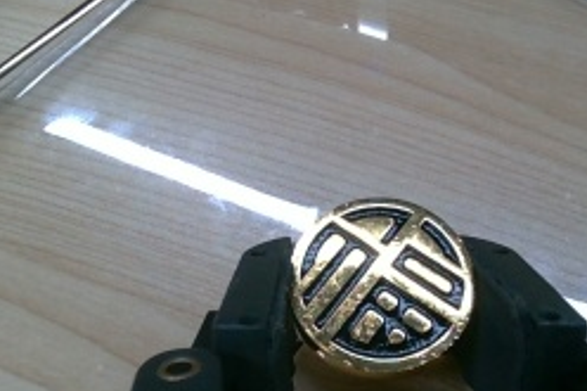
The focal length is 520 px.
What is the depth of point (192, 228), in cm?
12.8
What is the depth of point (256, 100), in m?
0.14
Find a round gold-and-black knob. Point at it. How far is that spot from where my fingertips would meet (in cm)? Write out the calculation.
Where the fingertips would meet: at (371, 271), depth ≈ 11.2 cm
Round gold-and-black knob: at (379, 285), depth ≈ 8.8 cm
Forward = object depth - fingertip depth = 8.8 - 11.2 = -2.4 cm
Right of the fingertips ≈ 0.0 cm
Down from the fingertips ≈ 0.1 cm
Total distance = √(forward² + right² + down²) = √((-2.4)² + 0.0² + 0.1²) = 2.4 cm
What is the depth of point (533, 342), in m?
0.07
